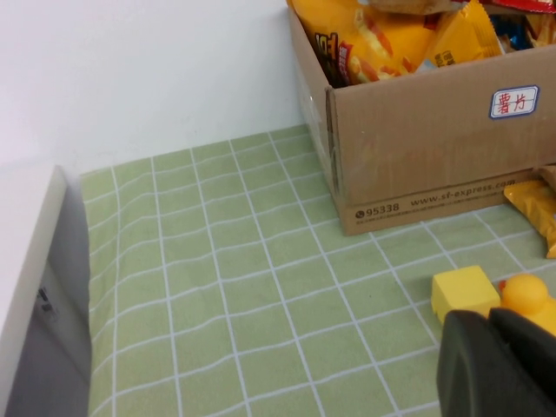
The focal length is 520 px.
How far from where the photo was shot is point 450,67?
39.8cm

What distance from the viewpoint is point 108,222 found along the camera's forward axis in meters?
0.618

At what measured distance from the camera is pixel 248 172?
0.636 meters

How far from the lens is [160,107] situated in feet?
2.141

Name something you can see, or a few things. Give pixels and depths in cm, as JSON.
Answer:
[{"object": "yellow cube", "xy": [465, 293], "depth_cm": 39.3}]

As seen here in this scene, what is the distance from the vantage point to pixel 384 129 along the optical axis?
428 millimetres

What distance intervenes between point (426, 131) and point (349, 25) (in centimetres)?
13.5

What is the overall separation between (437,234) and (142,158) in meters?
0.395

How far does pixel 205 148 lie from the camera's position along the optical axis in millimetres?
695

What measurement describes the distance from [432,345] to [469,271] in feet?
0.210

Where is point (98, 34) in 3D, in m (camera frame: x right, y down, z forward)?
(-0.195, -0.200, 0.583)

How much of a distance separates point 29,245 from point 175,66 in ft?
0.853

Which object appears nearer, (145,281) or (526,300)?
(526,300)

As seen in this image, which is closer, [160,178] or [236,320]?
[236,320]

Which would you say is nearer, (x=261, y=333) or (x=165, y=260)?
(x=261, y=333)

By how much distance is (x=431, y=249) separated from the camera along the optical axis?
486mm

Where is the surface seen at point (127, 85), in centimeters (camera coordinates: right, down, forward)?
(-17.6, -15.5, 62.7)

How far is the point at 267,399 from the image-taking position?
0.391 meters
